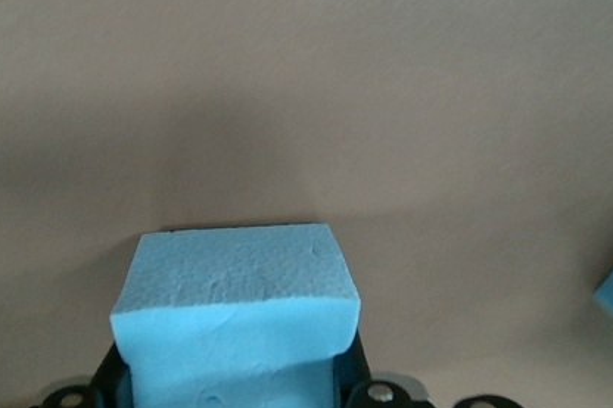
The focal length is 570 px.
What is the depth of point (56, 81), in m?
0.181
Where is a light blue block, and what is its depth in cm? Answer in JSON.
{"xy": [233, 321], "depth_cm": 12.5}
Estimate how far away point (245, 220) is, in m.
0.190
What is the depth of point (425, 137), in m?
0.186
